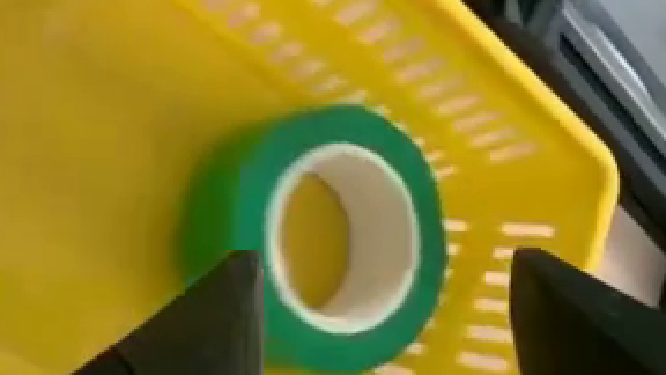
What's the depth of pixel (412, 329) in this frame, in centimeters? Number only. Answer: 18.5
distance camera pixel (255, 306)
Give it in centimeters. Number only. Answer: 9.1
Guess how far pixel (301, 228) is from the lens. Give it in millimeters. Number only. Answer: 196
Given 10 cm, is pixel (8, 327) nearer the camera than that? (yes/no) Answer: no
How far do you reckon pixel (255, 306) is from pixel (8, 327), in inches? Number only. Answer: 3.3
